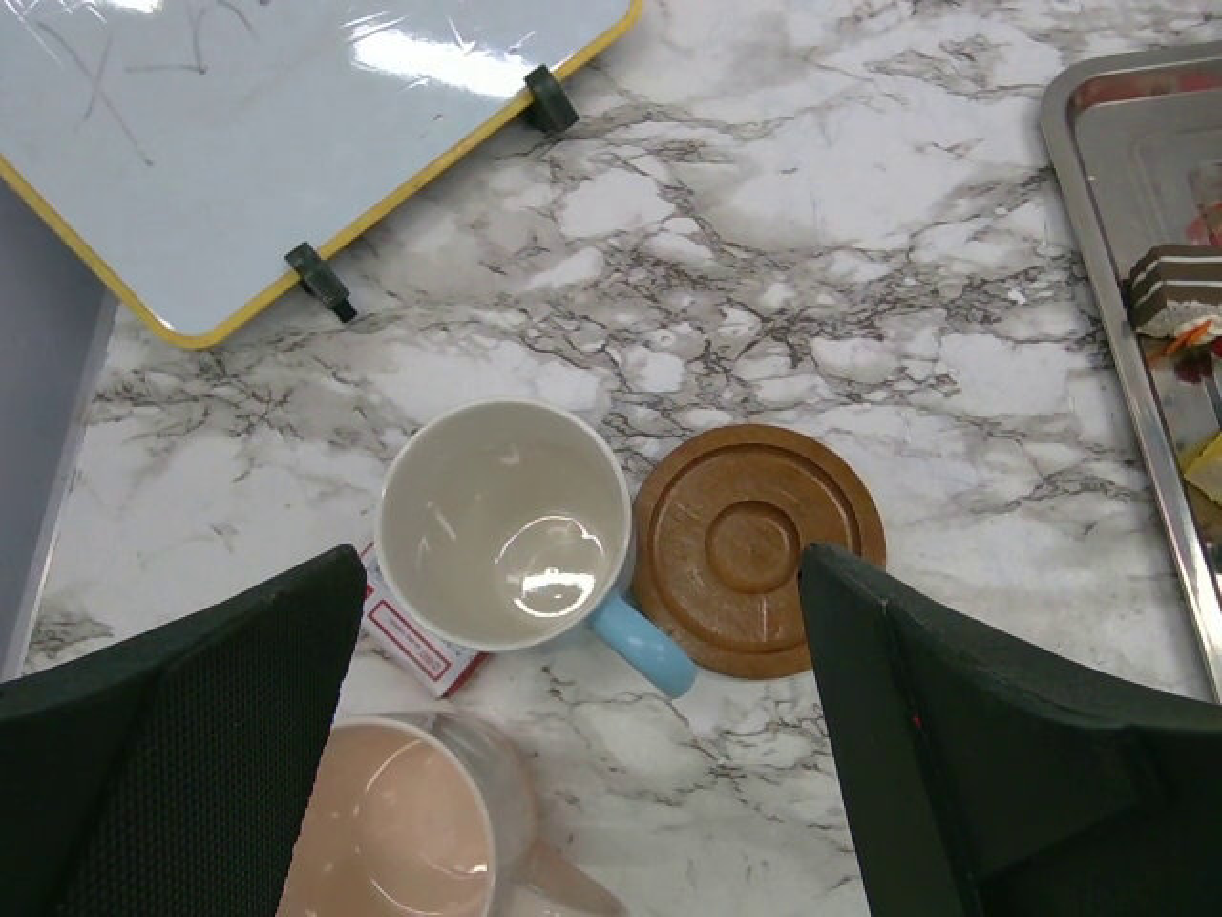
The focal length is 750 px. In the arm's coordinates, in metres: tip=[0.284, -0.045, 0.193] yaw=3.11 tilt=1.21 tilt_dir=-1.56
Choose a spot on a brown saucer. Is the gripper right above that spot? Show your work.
Brown saucer: at (732, 507)
Where the gripper would land: (620, 620)
Offset right in the picture ≈ 0.042 m
Offset up in the picture ≈ 0.059 m
Picture right, in the arm's axes = (cos(yaw), sin(yaw)) = (cos(3.11), sin(3.11)) = (-1.000, 0.032)
Picture up, in the arm's axes = (-sin(yaw), cos(yaw)) = (-0.032, -1.000)
Move = offset right × picture right + offset up × picture up = 0.042 × (-1.000, 0.032) + 0.059 × (-0.032, -1.000) = (-0.044, -0.058) m
Goal = tip + move = (0.284, -0.045) + (-0.044, -0.058) = (0.240, -0.103) m
Length of the move = √((-0.044)² + (-0.058)²) = 0.073 m
Lined up (within 0.02 m)? 0.073 ≥ 0.02, so no
